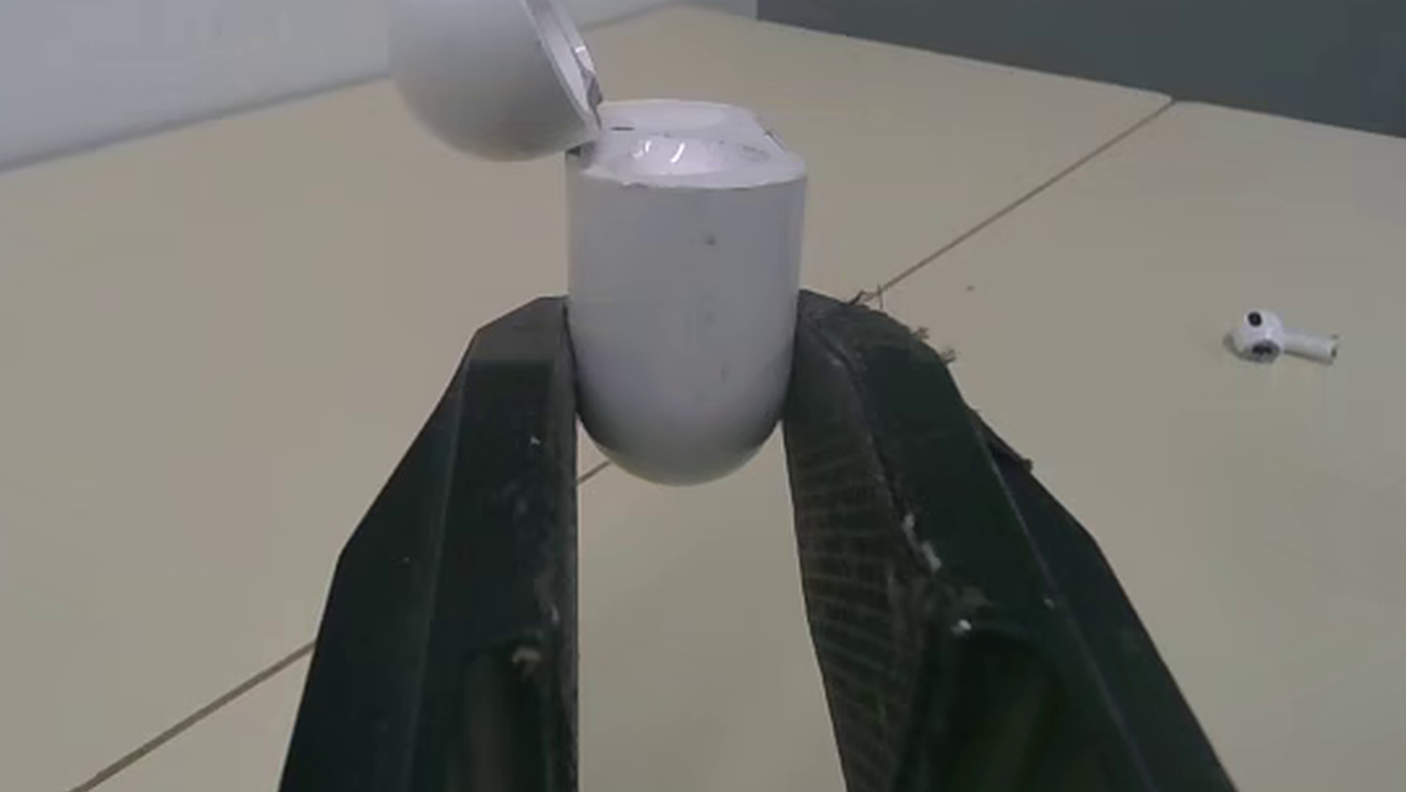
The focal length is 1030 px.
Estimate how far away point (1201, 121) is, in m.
0.585
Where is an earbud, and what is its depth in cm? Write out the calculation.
Pixel: (1258, 337)
Endpoints: (1230, 337), (1334, 337)
Apparent size = 1334 − 1230 = 104 px
True size ≈ 3.7 cm
Distance from the camera = focal length × true size ÷ apparent size = 1030 × 3.7 ÷ 104 = 36.6 cm
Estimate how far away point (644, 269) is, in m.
0.080
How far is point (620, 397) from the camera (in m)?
0.084
